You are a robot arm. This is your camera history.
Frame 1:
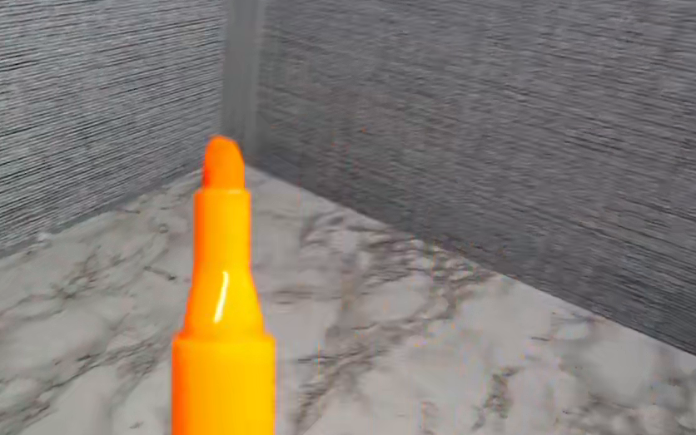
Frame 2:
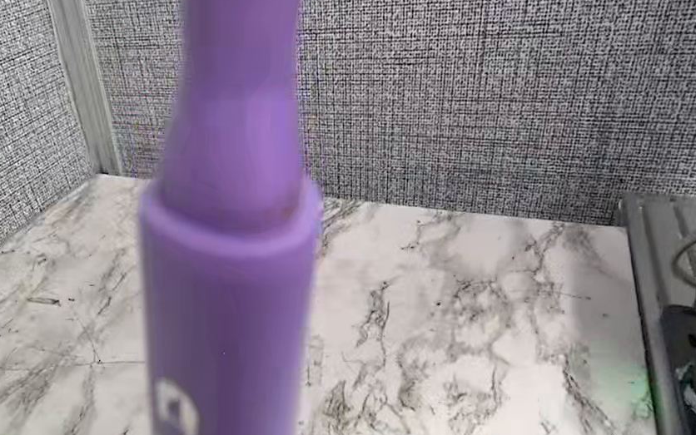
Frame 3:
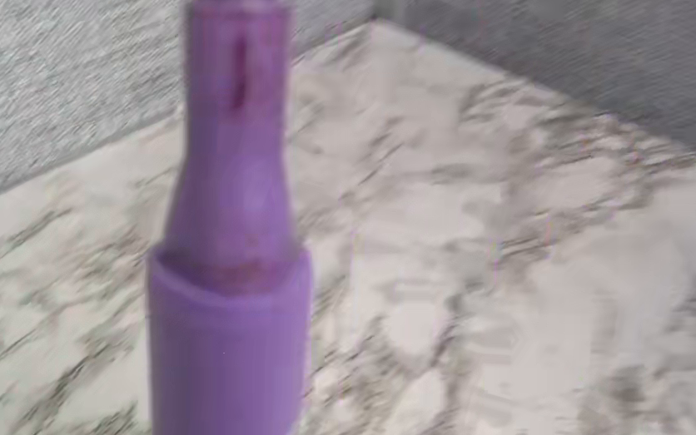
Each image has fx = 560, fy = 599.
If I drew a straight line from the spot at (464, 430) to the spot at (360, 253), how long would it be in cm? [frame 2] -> 23.2 centimetres
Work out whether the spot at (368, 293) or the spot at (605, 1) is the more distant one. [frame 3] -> the spot at (605, 1)
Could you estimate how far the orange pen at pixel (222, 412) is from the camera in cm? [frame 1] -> 7.2 centimetres
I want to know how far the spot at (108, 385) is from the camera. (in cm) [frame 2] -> 43.9 centimetres
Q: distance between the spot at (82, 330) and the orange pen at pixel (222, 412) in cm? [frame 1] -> 48.4 centimetres
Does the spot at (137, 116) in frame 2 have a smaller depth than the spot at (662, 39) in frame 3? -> no
